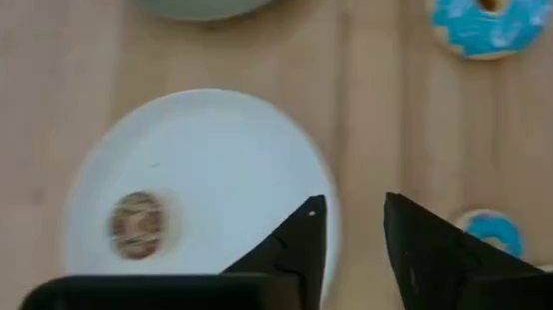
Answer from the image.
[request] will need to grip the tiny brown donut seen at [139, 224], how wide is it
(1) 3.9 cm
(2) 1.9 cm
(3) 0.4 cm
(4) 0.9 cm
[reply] 1
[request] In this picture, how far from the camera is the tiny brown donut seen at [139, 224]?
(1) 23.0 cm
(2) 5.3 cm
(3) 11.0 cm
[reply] 1
